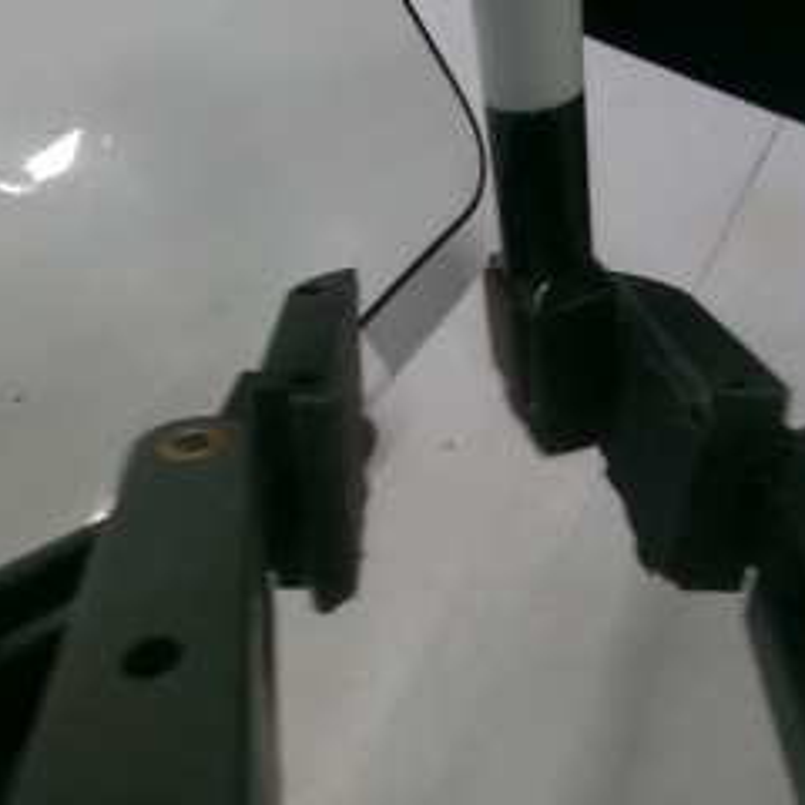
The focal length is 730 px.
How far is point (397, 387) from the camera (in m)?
0.240
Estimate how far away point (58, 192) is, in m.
0.157
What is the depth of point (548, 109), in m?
0.094
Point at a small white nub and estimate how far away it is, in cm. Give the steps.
Position in the image: (541, 65)
Edge pixels: (481, 55), (581, 55)
Span in the image = 581 - 481 = 100 px
True span: about 1.3 cm
Distance from the camera = focal length * true span / span in the image = 730 * 1.3 / 100 = 9.5 cm
